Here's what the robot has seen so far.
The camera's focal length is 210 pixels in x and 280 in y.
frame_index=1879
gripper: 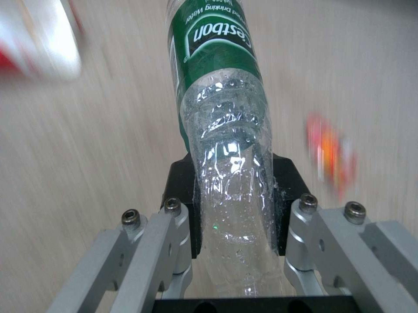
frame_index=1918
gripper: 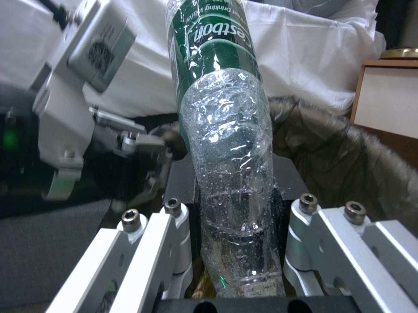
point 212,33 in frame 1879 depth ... 10.9 centimeters.
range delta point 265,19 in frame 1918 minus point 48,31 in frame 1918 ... 19.9 centimeters.
